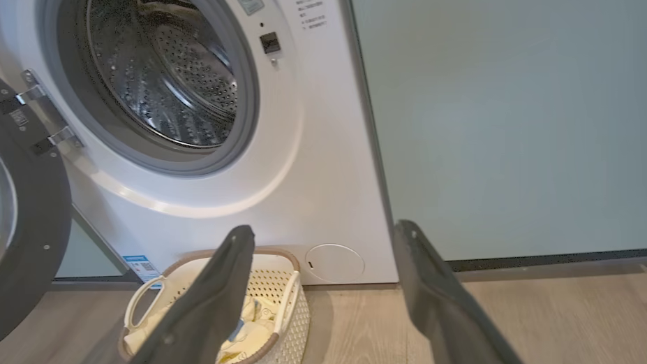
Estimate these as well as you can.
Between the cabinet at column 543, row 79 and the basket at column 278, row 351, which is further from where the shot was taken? The basket
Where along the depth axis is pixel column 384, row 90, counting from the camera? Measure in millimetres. 422 millimetres
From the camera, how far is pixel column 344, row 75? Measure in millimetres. 418 millimetres
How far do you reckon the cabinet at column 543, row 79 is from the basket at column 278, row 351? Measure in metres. 0.484 metres
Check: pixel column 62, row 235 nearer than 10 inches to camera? No
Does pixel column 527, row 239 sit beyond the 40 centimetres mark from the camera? Yes
